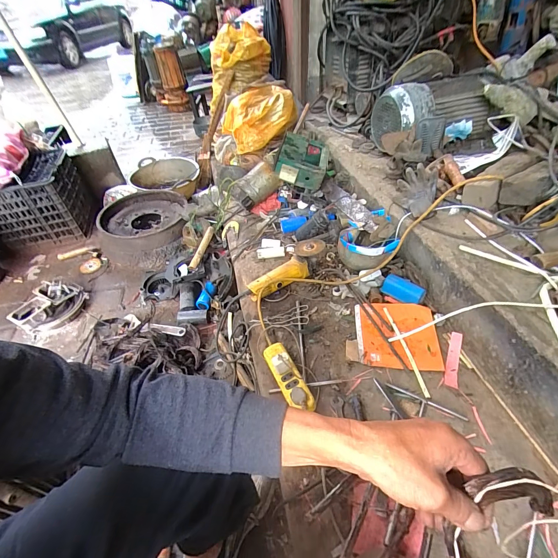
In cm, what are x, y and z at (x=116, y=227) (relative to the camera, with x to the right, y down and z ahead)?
(-77.9, -24.4, 152.4)

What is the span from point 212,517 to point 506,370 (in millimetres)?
670

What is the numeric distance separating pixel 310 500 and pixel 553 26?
1964mm

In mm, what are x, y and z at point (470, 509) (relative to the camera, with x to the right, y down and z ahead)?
(164, 197, 272)

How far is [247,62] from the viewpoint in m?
1.960

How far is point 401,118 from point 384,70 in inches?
17.60

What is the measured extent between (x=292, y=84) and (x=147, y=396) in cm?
251.8

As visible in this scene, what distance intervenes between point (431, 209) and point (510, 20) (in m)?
1.135

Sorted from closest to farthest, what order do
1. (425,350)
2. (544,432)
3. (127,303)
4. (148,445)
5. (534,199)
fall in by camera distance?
(148,445), (544,432), (425,350), (534,199), (127,303)

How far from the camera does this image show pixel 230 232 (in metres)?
1.351

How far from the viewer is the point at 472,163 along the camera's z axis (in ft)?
3.727

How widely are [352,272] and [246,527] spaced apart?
74.3cm

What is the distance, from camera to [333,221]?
1167 millimetres

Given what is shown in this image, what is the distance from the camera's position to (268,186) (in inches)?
54.11

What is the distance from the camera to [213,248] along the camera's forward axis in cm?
140.4

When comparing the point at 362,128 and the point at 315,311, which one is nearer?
the point at 315,311

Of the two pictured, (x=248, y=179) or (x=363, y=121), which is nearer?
(x=248, y=179)

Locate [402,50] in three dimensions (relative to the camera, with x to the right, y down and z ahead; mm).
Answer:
(544, -1005, 1400)

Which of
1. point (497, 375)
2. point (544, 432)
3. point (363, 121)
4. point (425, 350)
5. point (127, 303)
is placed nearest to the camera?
point (544, 432)

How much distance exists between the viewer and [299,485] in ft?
2.078

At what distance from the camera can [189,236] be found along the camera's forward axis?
1428 mm

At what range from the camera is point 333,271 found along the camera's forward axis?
3.520 ft

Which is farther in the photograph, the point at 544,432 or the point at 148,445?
the point at 544,432
